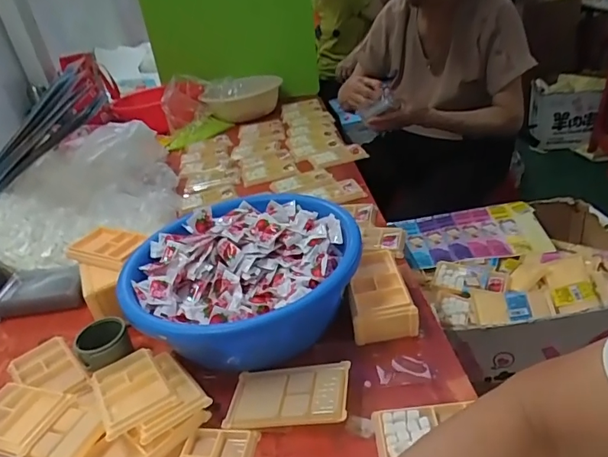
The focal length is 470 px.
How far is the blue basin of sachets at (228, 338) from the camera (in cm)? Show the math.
Edges: (118, 280), (351, 280)
Physical span ≈ 32.7 cm
Span in pixels = 351 - 118 = 233 px
Depth = focal length · physical span / span in pixels = 470 · 32.7 / 233 = 66.0 cm
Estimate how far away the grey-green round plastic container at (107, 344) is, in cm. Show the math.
Edges: (75, 354), (127, 326)
Physical span ≈ 7.8 cm
Span in pixels = √((127 - 75)² + (354 - 326)²) = 59 px
Depth = focal length · physical span / span in pixels = 470 · 7.8 / 59 = 62.1 cm
